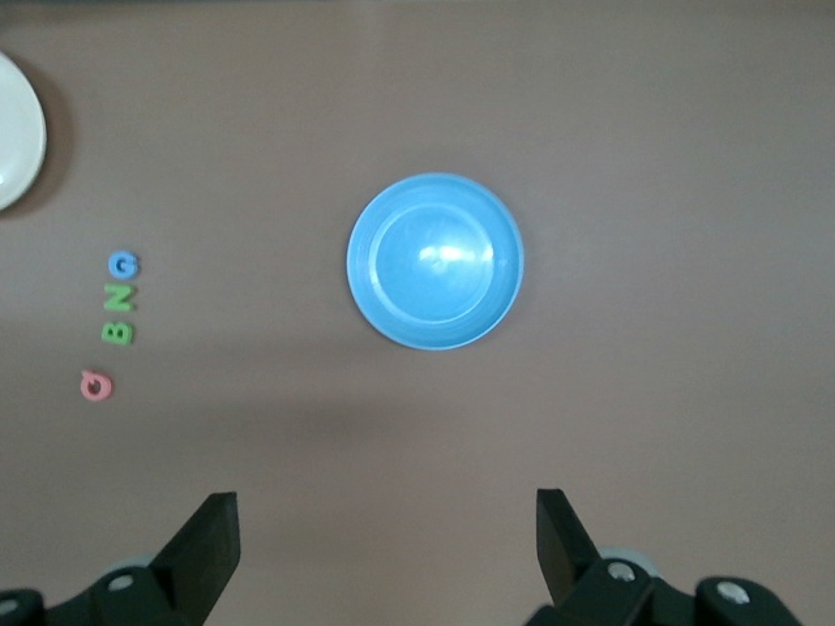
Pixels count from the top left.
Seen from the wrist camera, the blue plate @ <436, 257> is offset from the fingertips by 33 millimetres to the right.
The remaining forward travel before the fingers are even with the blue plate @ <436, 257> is 434 millimetres.
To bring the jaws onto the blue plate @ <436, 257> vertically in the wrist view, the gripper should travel 77 millimetres up.
